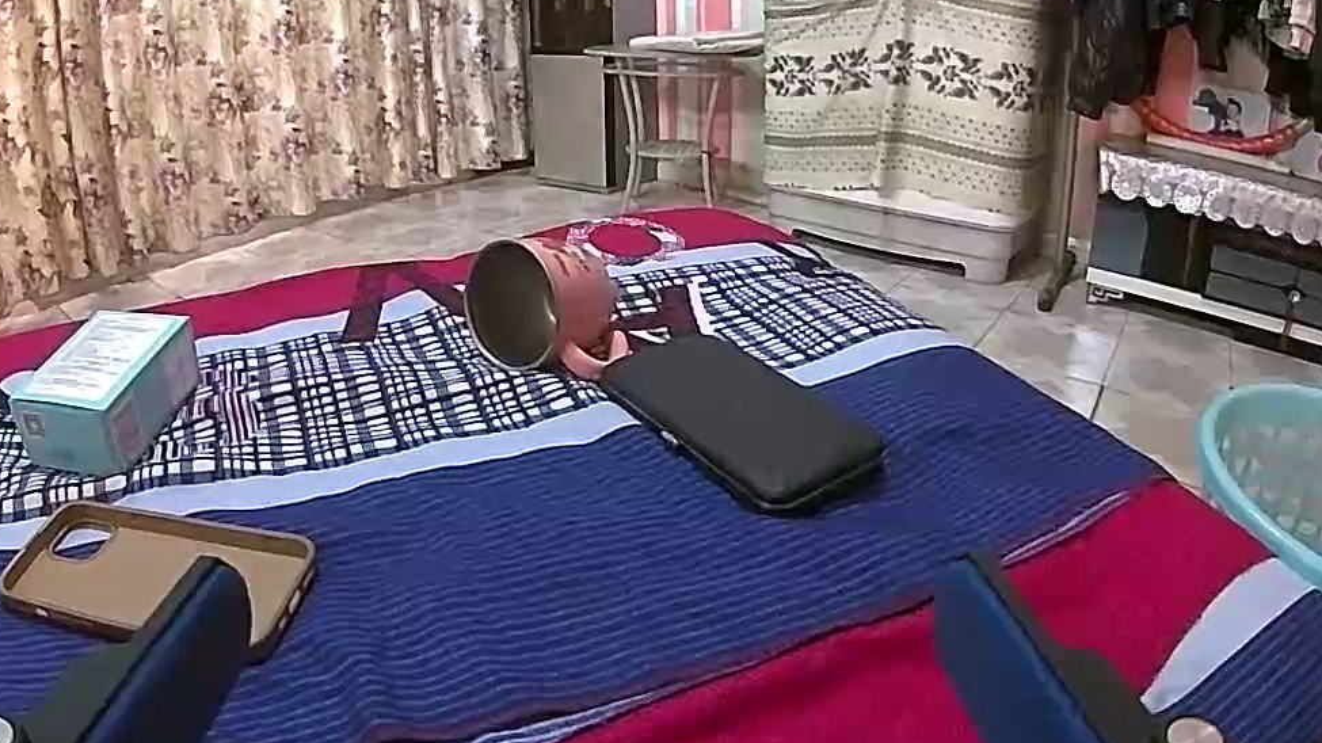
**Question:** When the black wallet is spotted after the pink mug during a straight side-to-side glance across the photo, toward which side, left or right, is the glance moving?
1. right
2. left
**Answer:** 1

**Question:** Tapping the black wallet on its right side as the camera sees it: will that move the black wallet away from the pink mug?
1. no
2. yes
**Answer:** 1

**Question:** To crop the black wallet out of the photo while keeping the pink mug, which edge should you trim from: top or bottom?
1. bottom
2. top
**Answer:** 1

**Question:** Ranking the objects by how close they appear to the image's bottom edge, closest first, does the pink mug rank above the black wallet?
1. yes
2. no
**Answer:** 2

